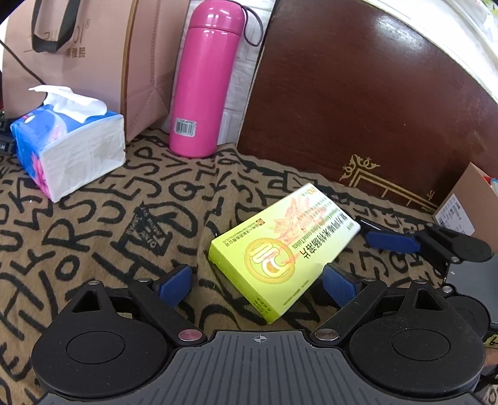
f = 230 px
Prompt: Suppose I rotate this shot 90° counterclockwise to make it portrait. Will the pink flask sit lower or higher in the frame than the tissue pack?
Response: higher

Prompt: Where should a highlight box go to cover the paper bag at (93, 62), left or right?
Response: left

Prompt: Using the usual image convention with the origin at the top-left corner, which has a greater row index: the pink flask or the tissue pack?
Response: the tissue pack

Prompt: To centre the tissue pack in the photo, should the tissue pack be slid right or left, as seen from the camera?
Response: right

Prompt: Which of the tissue pack or the pink flask would a wiper moving downward from the image's top border reach sooner?
Response: the pink flask

Prompt: With the camera turning rightward, would whatever is at the centre of the current view leave the shot earlier or later than the dark wooden board at (373, 102)?
Response: earlier

